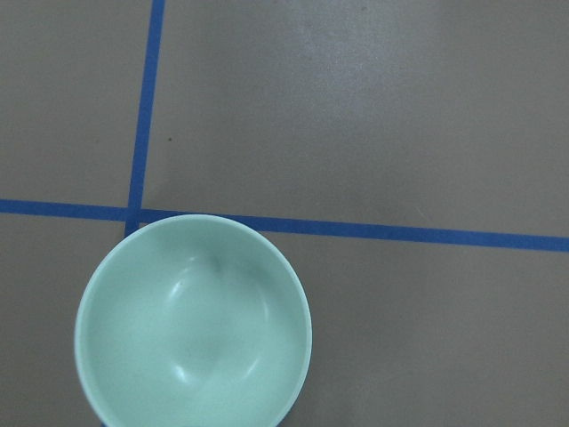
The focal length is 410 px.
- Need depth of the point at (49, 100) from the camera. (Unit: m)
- 0.308 metres
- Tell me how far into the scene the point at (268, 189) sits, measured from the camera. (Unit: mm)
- 297 millimetres
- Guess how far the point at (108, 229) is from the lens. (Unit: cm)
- 29.8 centimetres
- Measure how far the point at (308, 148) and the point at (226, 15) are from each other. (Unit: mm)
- 119 millimetres
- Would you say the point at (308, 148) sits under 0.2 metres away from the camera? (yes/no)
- No
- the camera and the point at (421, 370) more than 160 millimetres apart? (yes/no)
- Yes
